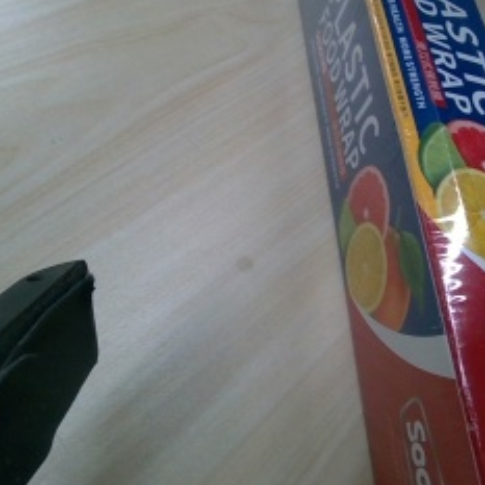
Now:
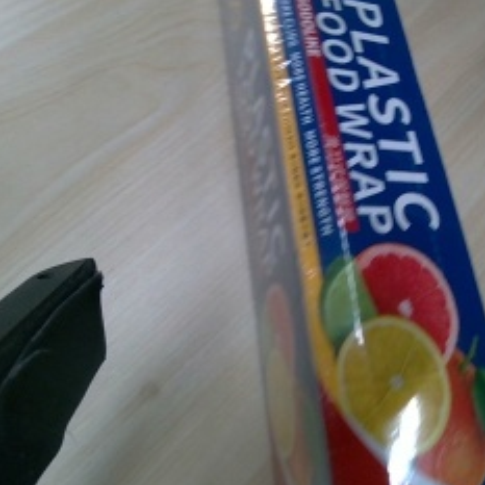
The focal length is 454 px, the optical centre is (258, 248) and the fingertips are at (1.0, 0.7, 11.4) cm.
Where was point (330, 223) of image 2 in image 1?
[423, 101]
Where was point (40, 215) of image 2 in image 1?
[139, 123]
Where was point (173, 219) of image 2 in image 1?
[262, 133]
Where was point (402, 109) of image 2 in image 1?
[471, 35]
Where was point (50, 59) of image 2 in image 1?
[155, 2]
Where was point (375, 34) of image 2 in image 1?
out of view
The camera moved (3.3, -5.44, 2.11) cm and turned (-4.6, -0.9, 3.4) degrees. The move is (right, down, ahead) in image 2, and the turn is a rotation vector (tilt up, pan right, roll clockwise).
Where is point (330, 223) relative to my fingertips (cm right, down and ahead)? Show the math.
In image 1: (423, 101)
Lens distortion: small
Without the rotation = (423, 101) rotated by (4.6, 0.9, -3.4) degrees = (426, 48)
Parallax in y = 48 − 223 = -175 px
Pixels from centre = 48 − 248 = -200 px
Depth = (focal length × move down − pixels from centre × move ahead) ÷ parallax = (454 × (-5.44) − (-200) × 2.11) ÷ (-175) = (-2469.76 − (-422)) ÷ (-175) = -2047.76 ÷ (-175) = 11.7 cm
Right of the camera = (x − centre x) × depth ÷ focal length = (330 − 258) × 11.7 ÷ 454 = 1.9 cm
Down from the camera = (y − centre y) × depth ÷ focal length = (223 − 248) × 11.7 ÷ 454 = -0.6 cm
Offset = (right, down, depth) − fingertips = (1.9, -0.6, 11.7) − (1.0, 0.7, 11.4) = (0.9, -1.3, 0.3) cm
Would the fingertips close on that exact spot? maybe
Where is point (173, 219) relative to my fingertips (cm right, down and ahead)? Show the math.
In image 1: (262, 133)
Lens distortion: small
Without the rotation = (262, 133) rotated by (4.6, 0.9, -3.4) degrees = (261, 93)
Parallax in y = 93 − 219 = -126 px
Pixels from centre = 93 − 248 = -155 px
Depth = (focal length × move down − pixels from centre × move ahead) ÷ parallax = (454 × (-5.44) − (-155) × 2.11) ÷ (-126) = (-2469.76 − (-327.05)) ÷ (-126) = -2142.71 ÷ (-126) = 17.0 cm
Right of the camera = (x − centre x) × depth ÷ focal length = (173 − 258) × 17.0 ÷ 454 = -3.2 cm
Down from the camera = (y − centre y) × depth ÷ focal length = (219 − 248) × 17.0 ÷ 454 = -1.1 cm
Offset = (right, down, depth) − fingertips = (-3.2, -1.1, 17.0) − (1.0, 0.7, 11.4) = (-4.2, -1.8, 5.6) cm
Would the fingertips close on that exact spot? no
